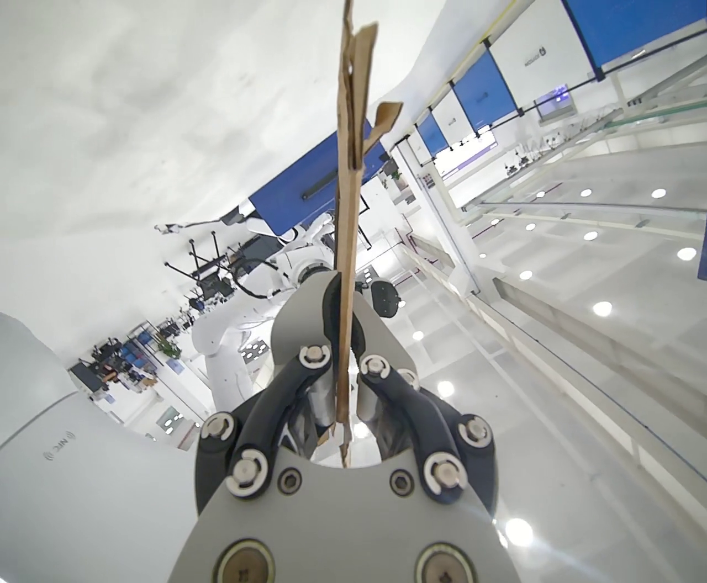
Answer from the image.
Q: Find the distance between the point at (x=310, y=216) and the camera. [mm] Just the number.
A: 778
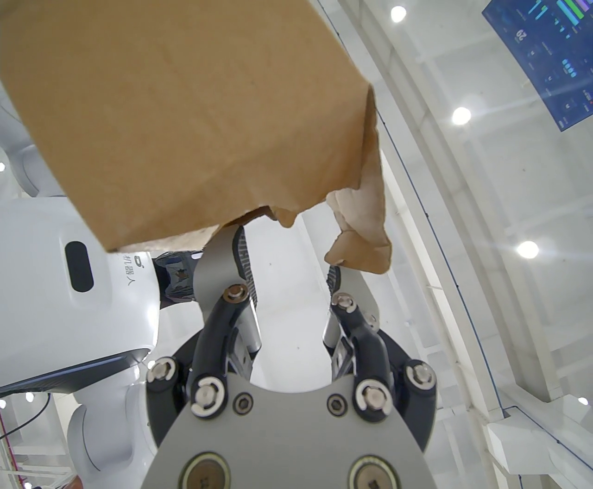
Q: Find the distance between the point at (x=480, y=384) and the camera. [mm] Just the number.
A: 3707
